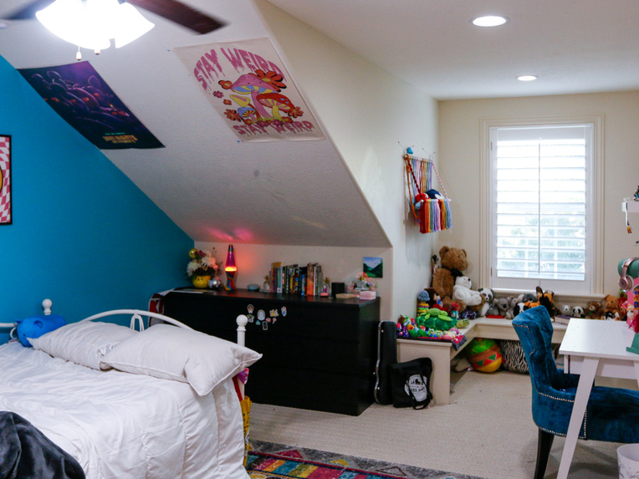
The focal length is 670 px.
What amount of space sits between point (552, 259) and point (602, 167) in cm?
86

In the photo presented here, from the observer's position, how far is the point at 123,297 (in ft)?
14.9

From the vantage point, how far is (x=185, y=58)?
133 inches

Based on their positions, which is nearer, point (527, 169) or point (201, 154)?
point (201, 154)

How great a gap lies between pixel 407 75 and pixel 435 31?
50.6 inches

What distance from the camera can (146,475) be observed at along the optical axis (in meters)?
2.66

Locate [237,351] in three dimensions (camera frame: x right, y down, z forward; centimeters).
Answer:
(-40, 54, 325)

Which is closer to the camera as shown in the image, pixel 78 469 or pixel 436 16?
pixel 78 469

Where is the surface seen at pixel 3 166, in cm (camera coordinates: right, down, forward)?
(-176, -41, 366)

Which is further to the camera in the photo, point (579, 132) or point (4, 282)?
point (579, 132)

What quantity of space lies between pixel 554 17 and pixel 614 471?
2321mm

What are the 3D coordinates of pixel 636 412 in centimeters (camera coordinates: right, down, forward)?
(147, 81, 324)

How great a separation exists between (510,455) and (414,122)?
8.82ft

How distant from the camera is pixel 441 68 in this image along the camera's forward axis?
4.63m

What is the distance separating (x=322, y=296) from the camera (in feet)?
15.7

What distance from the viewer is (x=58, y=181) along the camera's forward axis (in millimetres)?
4033

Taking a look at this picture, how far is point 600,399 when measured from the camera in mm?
3359

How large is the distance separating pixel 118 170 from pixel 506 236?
3413 mm

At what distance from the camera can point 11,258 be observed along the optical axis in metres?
3.71

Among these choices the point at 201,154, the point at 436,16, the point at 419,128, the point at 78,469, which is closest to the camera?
the point at 78,469

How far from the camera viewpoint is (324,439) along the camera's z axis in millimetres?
3978

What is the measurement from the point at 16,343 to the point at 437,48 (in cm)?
294

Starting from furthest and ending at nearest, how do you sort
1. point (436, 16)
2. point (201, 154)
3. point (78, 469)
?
1. point (201, 154)
2. point (436, 16)
3. point (78, 469)
